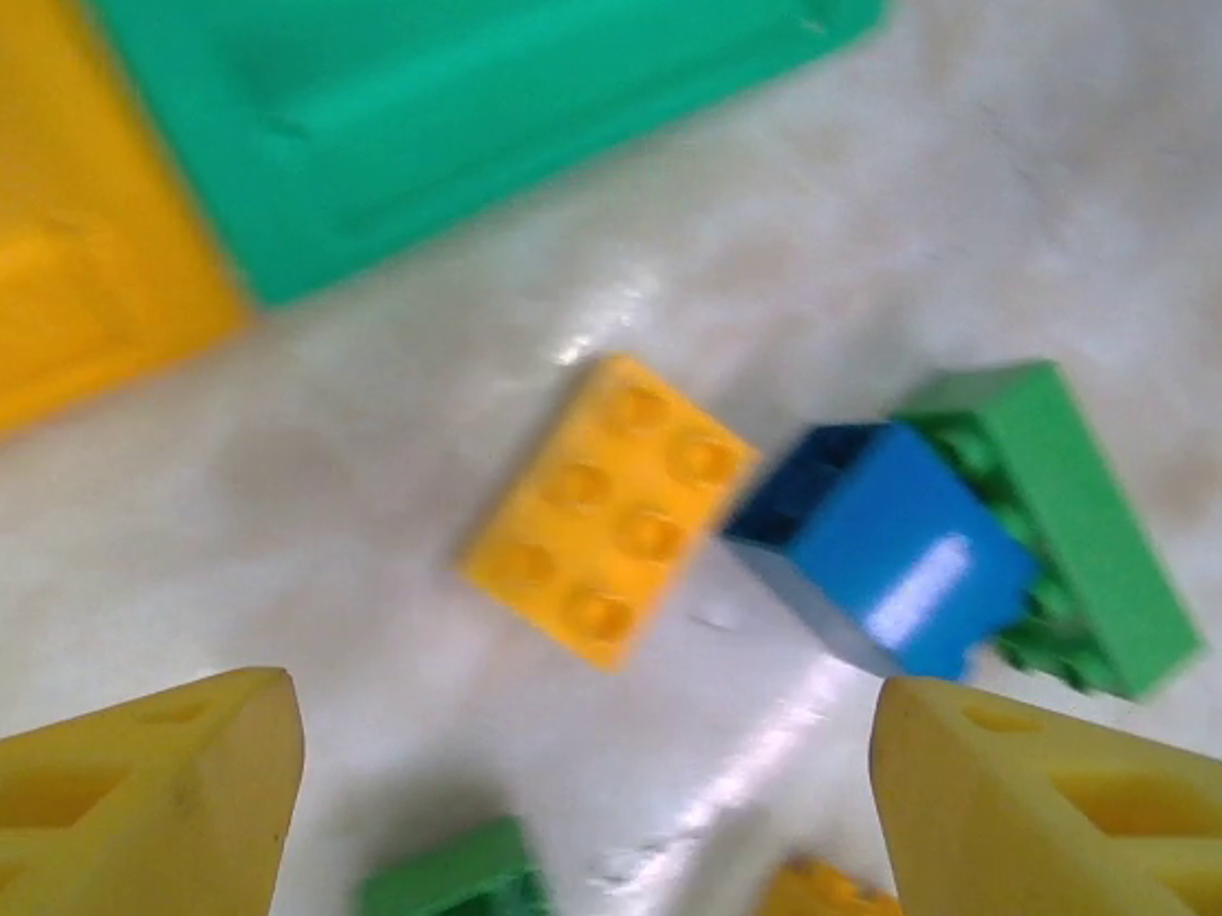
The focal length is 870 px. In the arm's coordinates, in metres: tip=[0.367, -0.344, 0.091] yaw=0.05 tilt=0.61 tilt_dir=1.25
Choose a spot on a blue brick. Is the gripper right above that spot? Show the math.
Blue brick: pixel (892, 547)
Where the gripper would land: (490, 622)
Offset right in the picture: about 0.064 m
Offset up in the picture: about 0.016 m
Picture right, in the arm's axes = (cos(yaw), sin(yaw)) = (cos(0.05), sin(0.05)) = (0.999, 0.050)
Picture up, in the arm's axes = (-sin(yaw), cos(yaw)) = (-0.050, 0.999)
Move = offset right * picture right + offset up * picture up = 0.064 * (0.999, 0.050) + 0.016 * (-0.050, 0.999) = (0.063, 0.019) m
Goal = tip + move = (0.367, -0.344) + (0.063, 0.019) = (0.430, -0.325) m
Distance to move = sqrt(0.063^2 + 0.019^2) = 0.066 m
Lined up (within 0.02 m)? 0.066 >= 0.02, so no
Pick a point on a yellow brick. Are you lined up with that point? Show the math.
Yellow brick: pixel (606, 507)
Where the gripper would land: (490, 622)
Offset right in the picture: about 0.016 m
Offset up in the picture: about 0.022 m
Picture right, in the arm's axes = (cos(yaw), sin(yaw)) = (cos(0.05), sin(0.05)) = (0.999, 0.050)
Picture up, in the arm's axes = (-sin(yaw), cos(yaw)) = (-0.050, 0.999)
Move = offset right * picture right + offset up * picture up = 0.016 * (0.999, 0.050) + 0.022 * (-0.050, 0.999) = (0.015, 0.023) m
Goal = tip + move = (0.367, -0.344) + (0.015, 0.023) = (0.382, -0.321) m
Distance to move = sqrt(0.015^2 + 0.023^2) = 0.027 m
Lined up (within 0.02 m)? 0.027 >= 0.02, so no
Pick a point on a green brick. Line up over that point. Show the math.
Green brick: pixel (1068, 525)
Where the gripper would land: (490, 622)
Offset right in the picture: about 0.100 m
Offset up in the picture: about 0.019 m
Picture right, in the arm's axes = (cos(yaw), sin(yaw)) = (cos(0.05), sin(0.05)) = (0.999, 0.050)
Picture up, in the arm's axes = (-sin(yaw), cos(yaw)) = (-0.050, 0.999)
Move = offset right * picture right + offset up * picture up = 0.100 * (0.999, 0.050) + 0.019 * (-0.050, 0.999) = (0.099, 0.024) m
Goal = tip + move = (0.367, -0.344) + (0.099, 0.024) = (0.466, -0.320) m
Distance to move = sqrt(0.099^2 + 0.024^2) = 0.102 m
Lined up before moving (within 0.02 m)? 0.102 >= 0.02, so no
